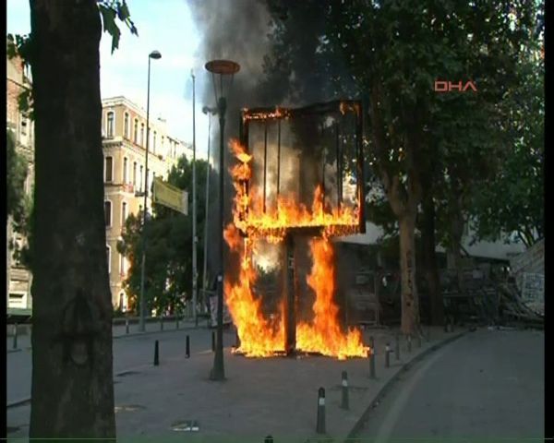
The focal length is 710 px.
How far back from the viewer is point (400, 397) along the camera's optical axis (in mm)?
10805

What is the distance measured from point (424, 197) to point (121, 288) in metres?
29.0

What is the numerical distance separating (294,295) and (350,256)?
11032mm

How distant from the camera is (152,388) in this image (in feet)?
36.2

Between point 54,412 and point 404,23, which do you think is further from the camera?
point 404,23

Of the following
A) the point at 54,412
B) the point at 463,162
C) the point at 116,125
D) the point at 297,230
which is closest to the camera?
the point at 54,412

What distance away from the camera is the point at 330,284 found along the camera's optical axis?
16719mm

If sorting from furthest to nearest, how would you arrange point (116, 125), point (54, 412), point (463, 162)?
1. point (116, 125)
2. point (463, 162)
3. point (54, 412)

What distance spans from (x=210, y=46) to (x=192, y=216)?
940 inches

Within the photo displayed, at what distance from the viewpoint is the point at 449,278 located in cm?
3331

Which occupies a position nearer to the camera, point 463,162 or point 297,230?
point 297,230

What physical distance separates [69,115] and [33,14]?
72 centimetres

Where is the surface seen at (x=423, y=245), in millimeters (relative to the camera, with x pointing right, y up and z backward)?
(5990, -964, -28922)

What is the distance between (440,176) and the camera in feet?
85.0

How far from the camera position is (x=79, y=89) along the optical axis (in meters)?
4.50

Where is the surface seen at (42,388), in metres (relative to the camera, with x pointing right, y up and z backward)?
(-1.47, -1.04, -4.41)

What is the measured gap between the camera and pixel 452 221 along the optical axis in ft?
101

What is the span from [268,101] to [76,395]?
14030mm

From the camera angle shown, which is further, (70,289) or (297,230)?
(297,230)

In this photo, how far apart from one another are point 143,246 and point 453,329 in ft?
40.6

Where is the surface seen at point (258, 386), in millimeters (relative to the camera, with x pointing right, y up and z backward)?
(-279, -2553, -10945)

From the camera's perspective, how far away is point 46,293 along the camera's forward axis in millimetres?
4402

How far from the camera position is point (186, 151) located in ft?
186
